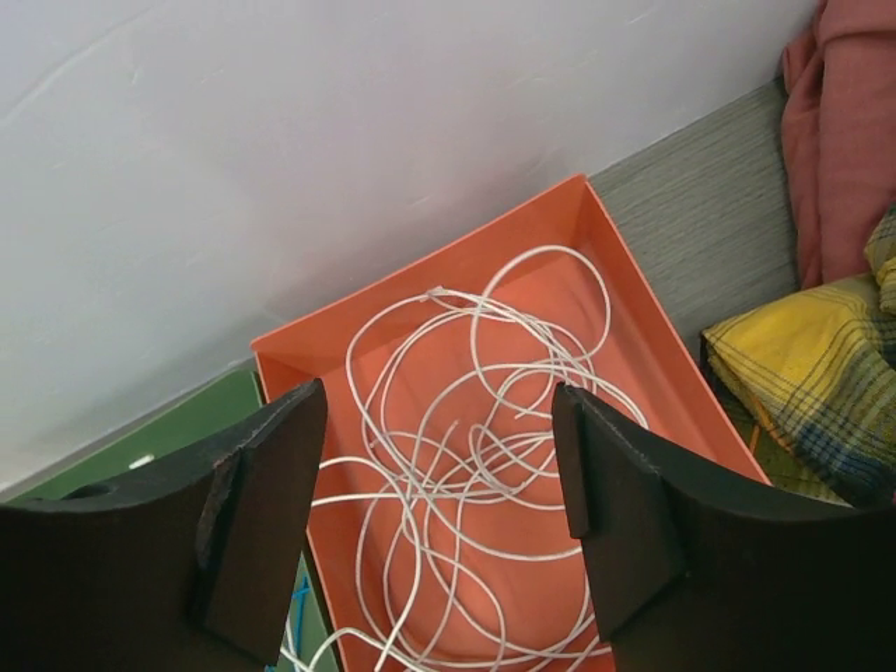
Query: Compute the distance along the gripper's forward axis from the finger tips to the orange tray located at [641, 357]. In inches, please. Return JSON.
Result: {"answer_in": 3.5}
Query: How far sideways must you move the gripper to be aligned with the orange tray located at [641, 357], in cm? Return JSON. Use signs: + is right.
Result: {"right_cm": 10.0}
